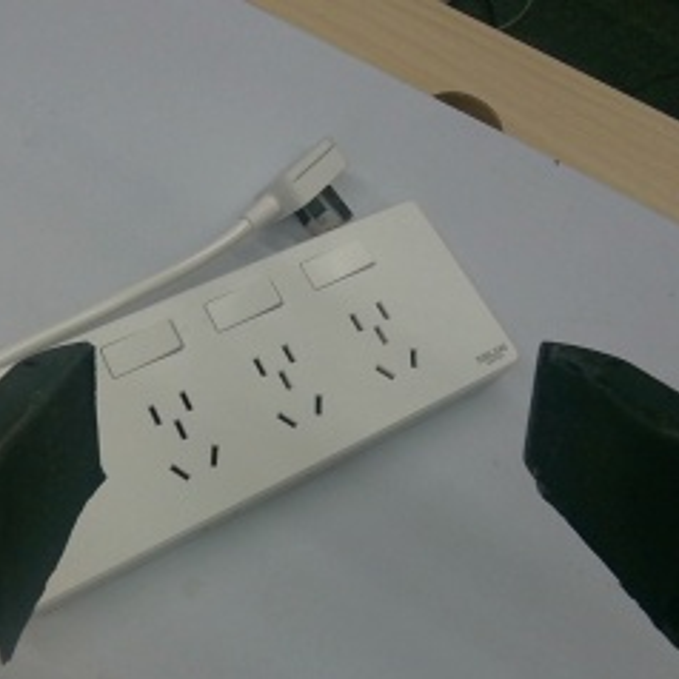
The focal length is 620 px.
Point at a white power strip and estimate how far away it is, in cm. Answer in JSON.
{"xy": [263, 372], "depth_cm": 23.9}
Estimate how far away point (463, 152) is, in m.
0.315
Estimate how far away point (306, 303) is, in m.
0.251
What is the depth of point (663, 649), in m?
0.237
